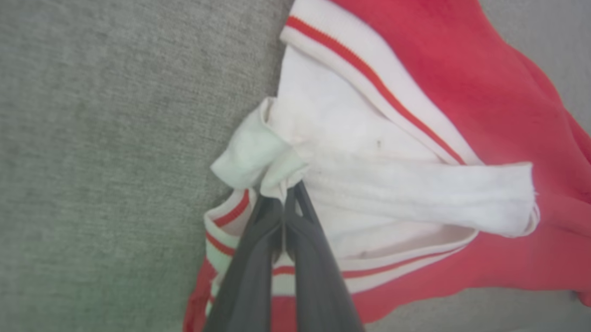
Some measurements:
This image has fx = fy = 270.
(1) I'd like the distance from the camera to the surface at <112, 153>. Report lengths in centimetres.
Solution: 8.3
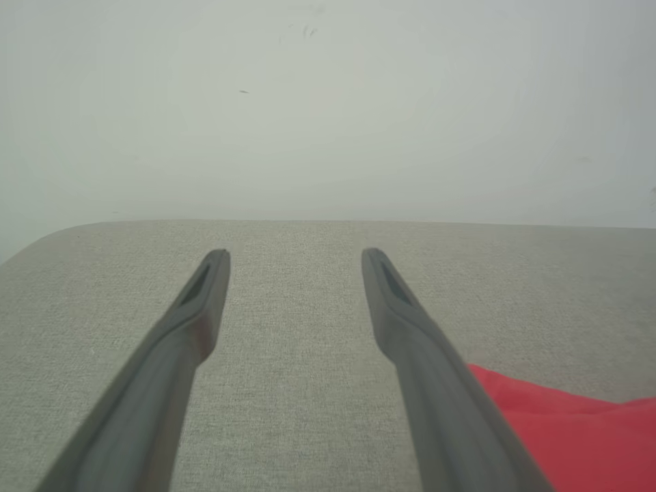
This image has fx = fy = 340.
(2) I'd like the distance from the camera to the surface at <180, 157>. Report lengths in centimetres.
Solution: 59.5
